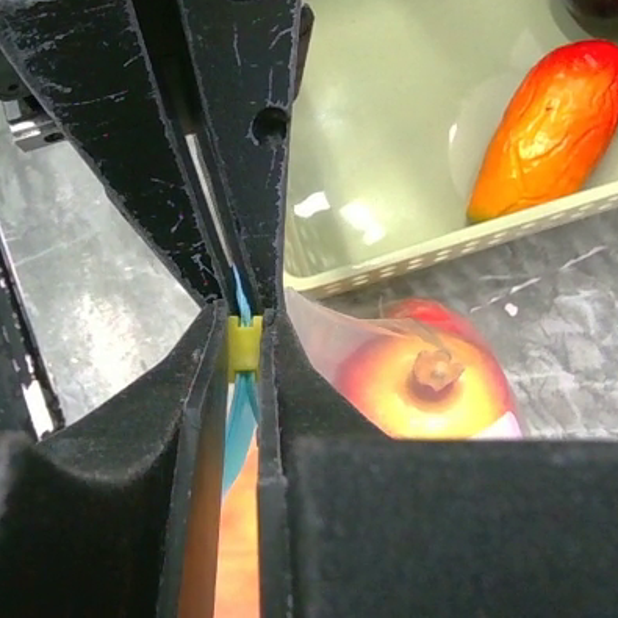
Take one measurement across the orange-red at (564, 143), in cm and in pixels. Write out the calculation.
Actual span ≈ 5.5 cm
Edges: (502, 112), (600, 161)
Apparent span = √((600 - 502)² + (161 - 112)²) = 110 px
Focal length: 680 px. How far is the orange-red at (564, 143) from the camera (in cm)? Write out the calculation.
Distance from the camera = focal length · actual span / apparent span = 680 · 5.5 / 110 = 34.0 cm
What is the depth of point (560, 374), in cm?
35.6
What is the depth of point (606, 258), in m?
0.367
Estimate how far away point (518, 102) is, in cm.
35.7
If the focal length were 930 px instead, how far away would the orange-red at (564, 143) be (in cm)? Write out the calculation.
Distance from the camera = focal length · actual span / apparent span = 930 · 5.5 / 110 = 46.5 cm
